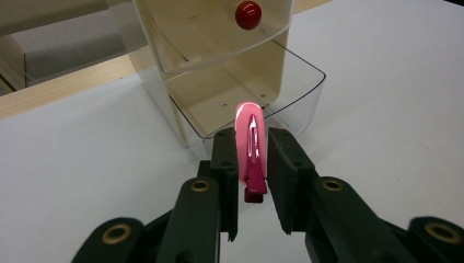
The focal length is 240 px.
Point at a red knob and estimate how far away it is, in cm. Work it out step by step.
Pixel: (248, 14)
Edges: (235, 15), (261, 15)
Span in the image = 261 - 235 = 26 px
Actual span: about 1.6 cm
Distance from the camera = focal length * actual span / span in the image = 240 * 1.6 / 26 = 14.8 cm
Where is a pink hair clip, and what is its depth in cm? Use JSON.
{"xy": [252, 145], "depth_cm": 10.6}
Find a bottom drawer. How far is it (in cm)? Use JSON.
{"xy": [296, 82], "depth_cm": 24.1}
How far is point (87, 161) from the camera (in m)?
0.26
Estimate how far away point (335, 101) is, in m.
0.31
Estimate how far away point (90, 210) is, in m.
0.22
